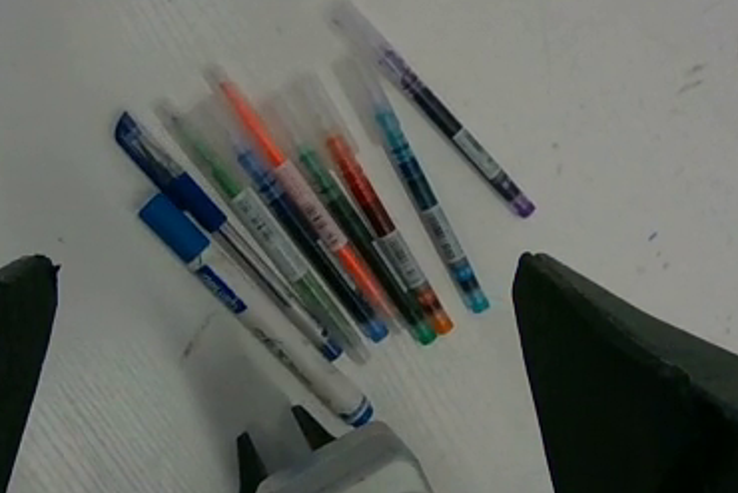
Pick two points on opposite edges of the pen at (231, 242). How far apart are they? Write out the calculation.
Physical span: about 14.8 cm
Opposite edges: (118, 122), (338, 356)
Span in the image = sqrt((338 - 118)^2 + (356 - 122)^2) = 321 px
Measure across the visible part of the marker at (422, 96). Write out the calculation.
Physical span: about 14.5 cm
Opposite edges: (335, 5), (534, 212)
Span in the image = sqrt((534 - 335)^2 + (212 - 5)^2) = 287 px
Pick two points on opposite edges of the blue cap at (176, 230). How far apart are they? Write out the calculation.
Physical span: about 3.2 cm
Opposite edges: (148, 202), (200, 254)
Span in the image = sqrt((200 - 148)^2 + (254 - 202)^2) = 74 px
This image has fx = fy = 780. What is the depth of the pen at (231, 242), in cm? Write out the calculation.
Distance = focal length * physical span / span in the image = 780 * 14.8 / 321 = 36.0 cm
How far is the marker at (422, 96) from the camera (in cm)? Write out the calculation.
Distance = focal length * physical span / span in the image = 780 * 14.5 / 287 = 39.4 cm
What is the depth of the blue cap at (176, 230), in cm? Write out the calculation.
Distance = focal length * physical span / span in the image = 780 * 3.2 / 74 = 33.7 cm
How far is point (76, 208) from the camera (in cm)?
33.9
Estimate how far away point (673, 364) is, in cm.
9.3
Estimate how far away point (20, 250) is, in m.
0.33
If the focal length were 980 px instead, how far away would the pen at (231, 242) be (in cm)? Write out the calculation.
Distance = focal length * physical span / span in the image = 980 * 14.8 / 321 = 45.2 cm
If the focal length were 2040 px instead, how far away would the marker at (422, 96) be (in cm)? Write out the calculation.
Distance = focal length * physical span / span in the image = 2040 * 14.5 / 287 = 103.1 cm
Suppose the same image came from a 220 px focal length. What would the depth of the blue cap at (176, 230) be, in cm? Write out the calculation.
Distance = focal length * physical span / span in the image = 220 * 3.2 / 74 = 9.5 cm
